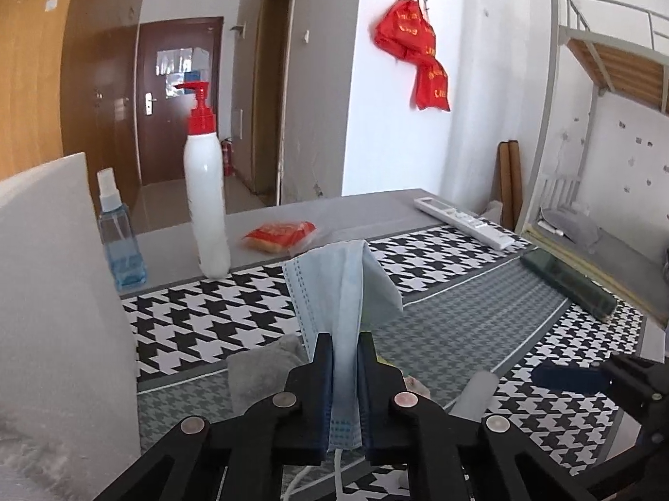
Which is at less depth: the red snack pack or the light blue face mask? the light blue face mask
how long the red snack pack is? I need it in mm. 83 millimeters
How far off is the pump bottle at (205,198) from whoever took this picture? I need it in mm. 249 millimeters
How far off is the blue spray bottle at (117,242) from whoever took this picture? I need it in mm. 240 millimeters
